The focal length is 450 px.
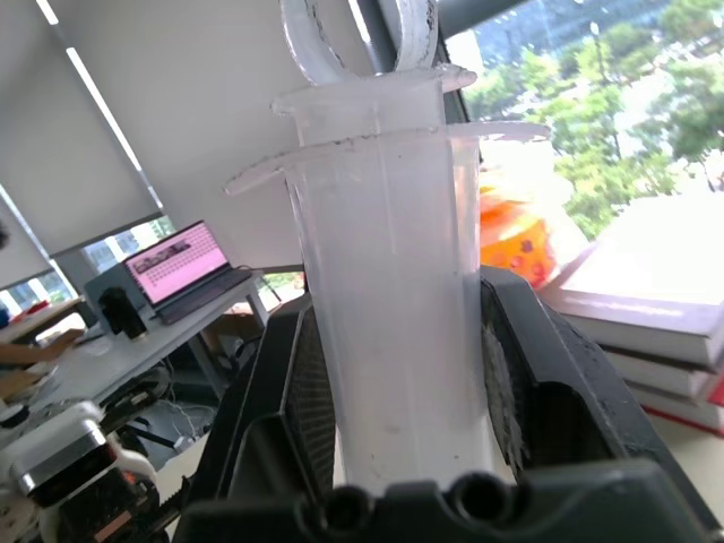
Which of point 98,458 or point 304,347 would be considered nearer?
point 304,347

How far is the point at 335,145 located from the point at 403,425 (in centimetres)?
5.4

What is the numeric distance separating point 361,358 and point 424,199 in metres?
0.032

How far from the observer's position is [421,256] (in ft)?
0.245

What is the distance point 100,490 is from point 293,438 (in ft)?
0.749

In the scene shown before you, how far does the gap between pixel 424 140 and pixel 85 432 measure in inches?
9.73

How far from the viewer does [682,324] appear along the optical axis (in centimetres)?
35.1

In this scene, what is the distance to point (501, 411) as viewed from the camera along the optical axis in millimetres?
76

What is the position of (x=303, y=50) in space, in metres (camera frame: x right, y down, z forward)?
(-0.009, -0.037, 0.075)

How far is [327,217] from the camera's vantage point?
7.5 centimetres

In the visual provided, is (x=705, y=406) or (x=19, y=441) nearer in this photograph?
(x=19, y=441)

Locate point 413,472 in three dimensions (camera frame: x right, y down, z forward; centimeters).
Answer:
(1.2, 4.1, 9.0)

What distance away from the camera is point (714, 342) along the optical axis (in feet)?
1.107

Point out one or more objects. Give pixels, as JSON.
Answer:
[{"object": "clear barrel", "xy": [385, 294]}]

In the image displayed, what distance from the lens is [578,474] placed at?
0.161ft

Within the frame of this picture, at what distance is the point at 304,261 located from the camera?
8.3 centimetres

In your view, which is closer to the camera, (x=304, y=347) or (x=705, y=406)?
(x=304, y=347)

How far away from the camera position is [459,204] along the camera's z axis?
0.073 metres
